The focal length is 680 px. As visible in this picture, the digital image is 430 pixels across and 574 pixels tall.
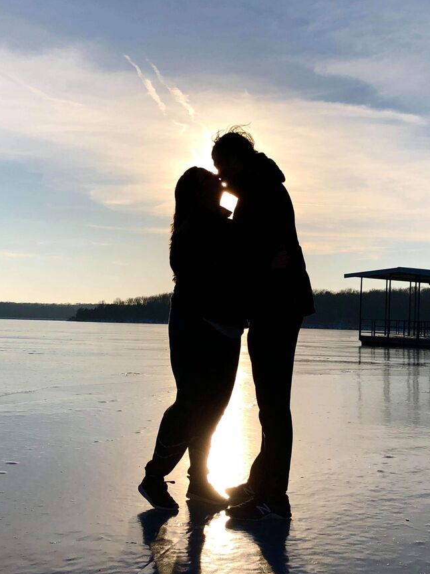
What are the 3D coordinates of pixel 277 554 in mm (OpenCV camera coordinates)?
(239, 1025, 2618)

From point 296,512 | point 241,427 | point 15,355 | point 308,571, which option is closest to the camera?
point 308,571

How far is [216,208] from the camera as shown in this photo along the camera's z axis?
326cm

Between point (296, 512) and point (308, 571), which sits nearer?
point (308, 571)

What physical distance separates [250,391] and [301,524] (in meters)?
6.38

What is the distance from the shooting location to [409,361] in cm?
1759

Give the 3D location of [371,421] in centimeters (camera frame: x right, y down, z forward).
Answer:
(146, 125, 638)

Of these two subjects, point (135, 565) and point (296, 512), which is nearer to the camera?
point (135, 565)

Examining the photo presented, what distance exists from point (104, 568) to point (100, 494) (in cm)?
110

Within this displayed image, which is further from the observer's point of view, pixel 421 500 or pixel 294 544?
pixel 421 500

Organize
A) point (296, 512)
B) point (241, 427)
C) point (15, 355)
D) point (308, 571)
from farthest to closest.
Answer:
point (15, 355) → point (241, 427) → point (296, 512) → point (308, 571)

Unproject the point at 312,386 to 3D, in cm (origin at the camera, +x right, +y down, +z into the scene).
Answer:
(141, 143, 985)

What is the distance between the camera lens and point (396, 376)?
1207cm

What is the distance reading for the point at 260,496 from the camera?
319 centimetres

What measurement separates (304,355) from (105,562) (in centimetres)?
1817

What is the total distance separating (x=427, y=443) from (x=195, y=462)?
8.13 feet

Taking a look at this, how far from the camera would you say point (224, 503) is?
11.0 feet

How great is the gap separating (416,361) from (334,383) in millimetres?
7658

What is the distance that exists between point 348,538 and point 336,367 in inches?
470

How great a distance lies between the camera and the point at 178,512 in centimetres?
326

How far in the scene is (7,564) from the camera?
8.10 ft

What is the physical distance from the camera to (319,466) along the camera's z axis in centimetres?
431

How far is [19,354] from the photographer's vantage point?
1716 centimetres
